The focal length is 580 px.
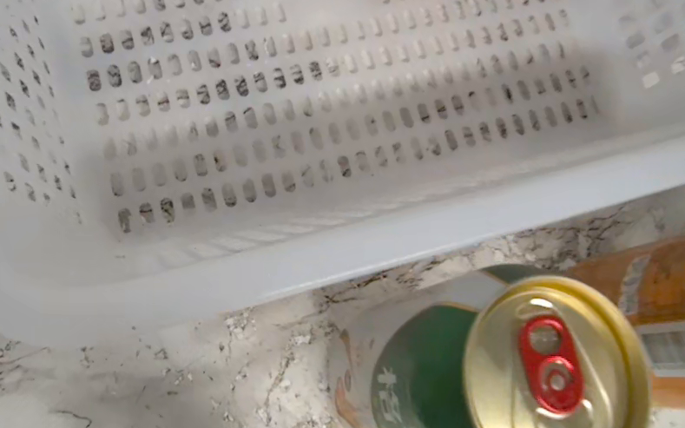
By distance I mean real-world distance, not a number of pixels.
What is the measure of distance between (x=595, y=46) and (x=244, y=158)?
0.627 feet

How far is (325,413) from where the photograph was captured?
0.257 metres

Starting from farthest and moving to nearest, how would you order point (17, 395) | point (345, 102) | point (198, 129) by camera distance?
point (345, 102)
point (198, 129)
point (17, 395)

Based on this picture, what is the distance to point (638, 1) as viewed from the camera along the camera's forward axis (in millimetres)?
311

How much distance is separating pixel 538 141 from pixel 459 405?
18.6cm

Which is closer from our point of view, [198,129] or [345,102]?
[198,129]

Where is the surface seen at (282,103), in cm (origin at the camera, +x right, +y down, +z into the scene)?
(-3.0, -4.8, 27.9)

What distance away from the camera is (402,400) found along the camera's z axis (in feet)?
0.599

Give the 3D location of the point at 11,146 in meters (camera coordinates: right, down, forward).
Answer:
(-0.106, -0.020, 0.172)

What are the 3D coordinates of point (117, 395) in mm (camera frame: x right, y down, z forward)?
(-95, 72, 230)

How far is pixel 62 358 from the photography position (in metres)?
0.226

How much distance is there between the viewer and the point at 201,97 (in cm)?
27.0

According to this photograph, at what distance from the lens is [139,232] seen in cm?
24.1

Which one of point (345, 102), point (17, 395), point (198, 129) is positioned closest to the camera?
point (17, 395)

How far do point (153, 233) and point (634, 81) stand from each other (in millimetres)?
242

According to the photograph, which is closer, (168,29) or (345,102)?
(168,29)

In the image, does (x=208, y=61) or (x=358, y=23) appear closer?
(x=208, y=61)

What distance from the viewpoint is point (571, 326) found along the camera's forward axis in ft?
0.579

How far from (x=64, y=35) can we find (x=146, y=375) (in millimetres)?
147

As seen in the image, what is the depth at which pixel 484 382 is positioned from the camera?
0.533 feet

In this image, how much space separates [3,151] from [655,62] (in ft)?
0.950

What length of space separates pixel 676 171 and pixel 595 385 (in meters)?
0.076

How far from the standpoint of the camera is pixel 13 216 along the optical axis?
0.511 ft
